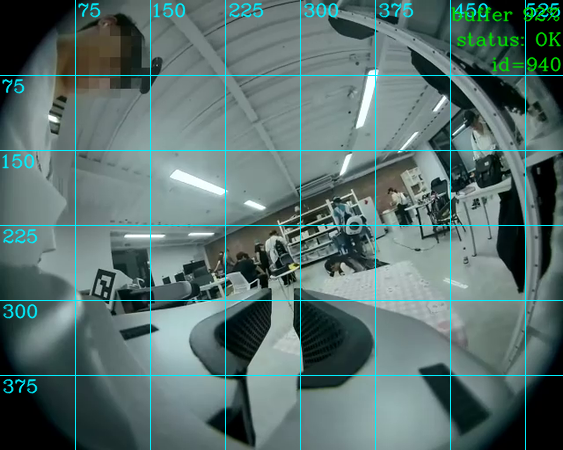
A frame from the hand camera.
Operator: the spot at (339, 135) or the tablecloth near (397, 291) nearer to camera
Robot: the tablecloth near (397, 291)
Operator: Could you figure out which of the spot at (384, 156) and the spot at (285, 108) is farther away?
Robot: the spot at (384, 156)
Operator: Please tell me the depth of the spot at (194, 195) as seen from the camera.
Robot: around 2.81 m
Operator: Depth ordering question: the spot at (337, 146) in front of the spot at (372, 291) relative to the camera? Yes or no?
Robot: no
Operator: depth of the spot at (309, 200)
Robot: around 4.89 m
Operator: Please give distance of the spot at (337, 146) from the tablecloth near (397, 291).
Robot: around 3.57 m
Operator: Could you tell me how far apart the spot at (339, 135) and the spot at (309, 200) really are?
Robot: around 2.58 m
